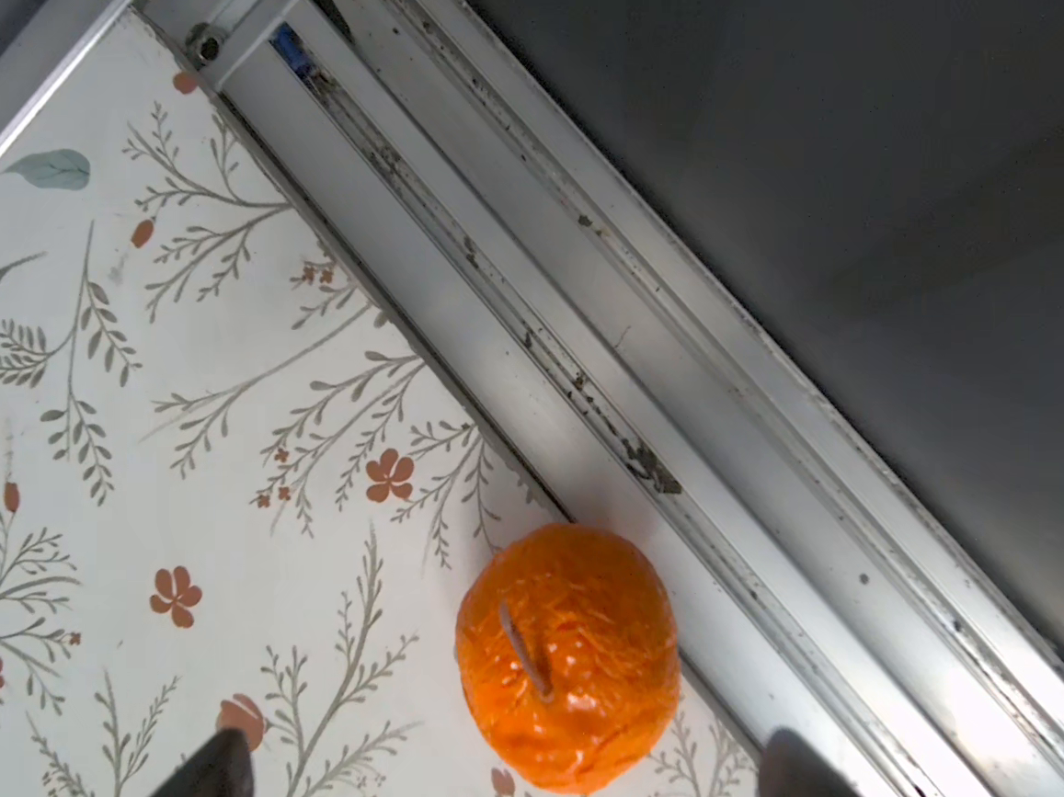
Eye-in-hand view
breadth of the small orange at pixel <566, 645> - 4.8 cm
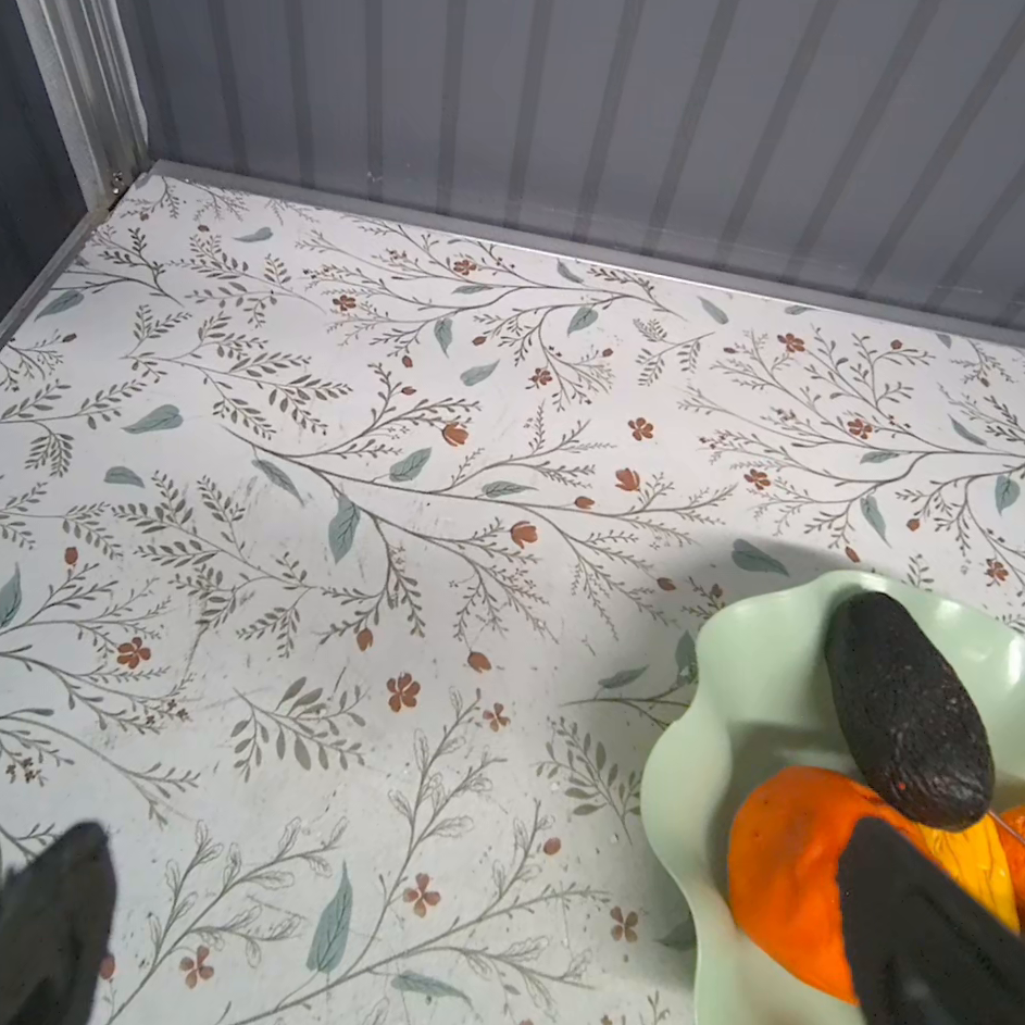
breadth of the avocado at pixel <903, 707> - 4.9 cm
